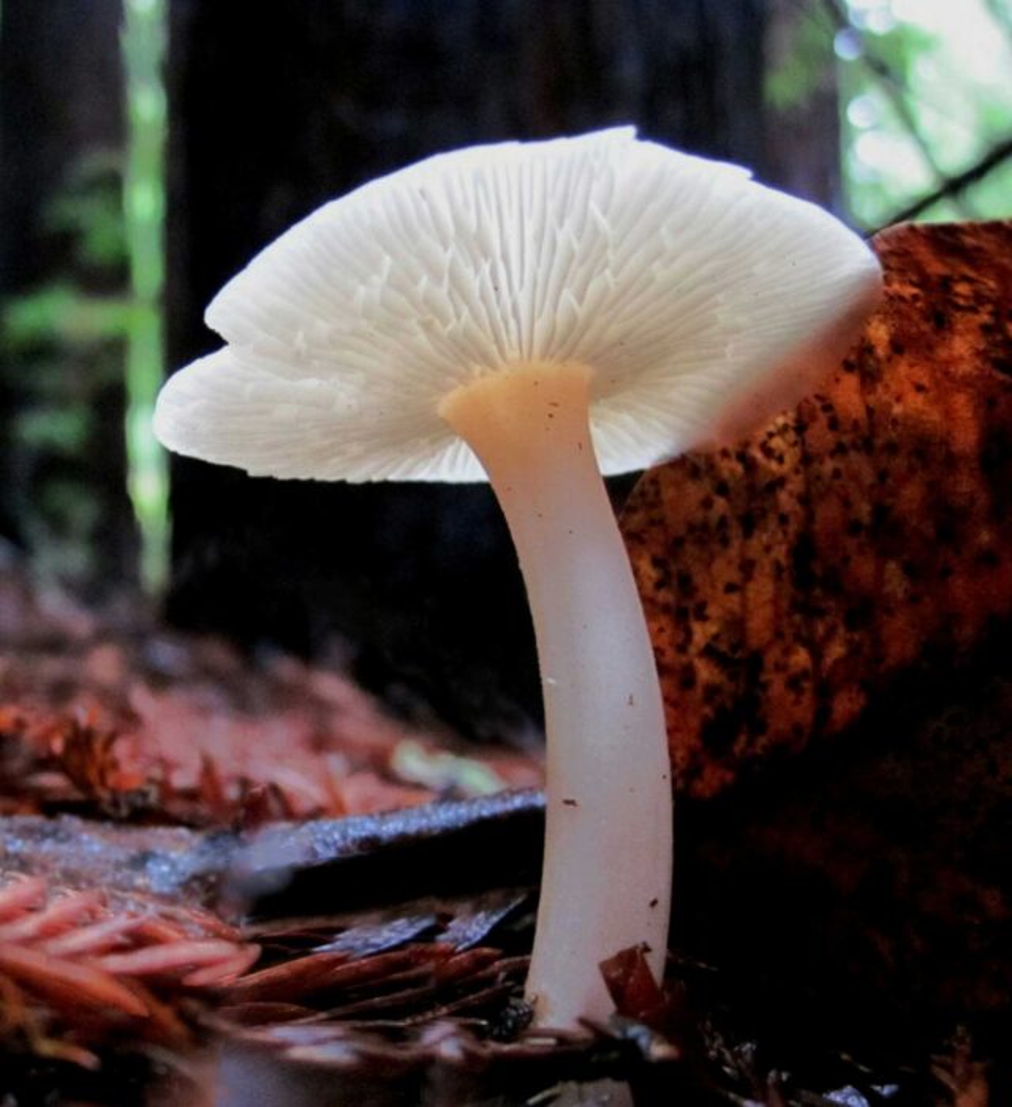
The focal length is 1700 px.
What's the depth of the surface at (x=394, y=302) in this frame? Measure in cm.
~13.6 cm.

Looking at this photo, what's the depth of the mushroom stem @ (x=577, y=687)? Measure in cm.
~14.0 cm.

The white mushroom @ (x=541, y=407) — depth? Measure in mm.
~147 mm.

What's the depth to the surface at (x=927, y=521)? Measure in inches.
~5.8 in.

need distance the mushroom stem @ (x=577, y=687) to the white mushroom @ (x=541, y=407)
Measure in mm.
~25 mm.

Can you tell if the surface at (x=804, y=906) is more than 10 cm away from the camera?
Yes.

